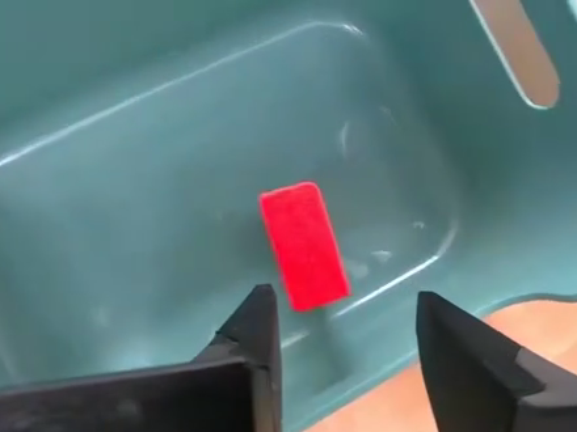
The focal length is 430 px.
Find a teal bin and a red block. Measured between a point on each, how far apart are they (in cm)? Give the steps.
Teal bin: at (123, 111), depth ~ 15.7 cm
Red block: at (295, 216), depth ~ 13.3 cm
Offset in the image plane ~ 7.8 cm
Depth offset = 15.7 - 13.3 = 2.4 cm
Total distance = sqrt(offset in the image plane**2 + depth offset**2) = sqrt(7.8**2 + 2.4**2) = 8.2 cm
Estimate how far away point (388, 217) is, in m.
0.17
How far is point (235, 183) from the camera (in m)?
0.16
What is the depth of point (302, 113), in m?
0.17
